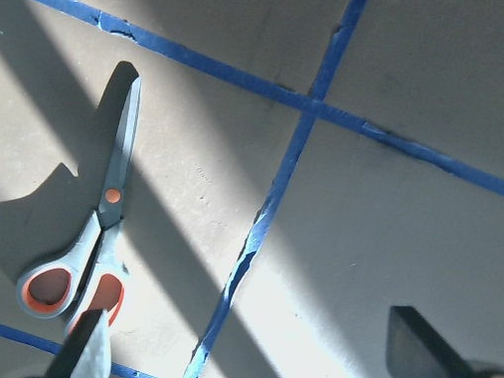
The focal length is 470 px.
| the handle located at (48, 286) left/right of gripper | Left |
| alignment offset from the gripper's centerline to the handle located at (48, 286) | Left by 13.0 cm / down by 5.4 cm |
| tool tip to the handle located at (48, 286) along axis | 15.3 cm |
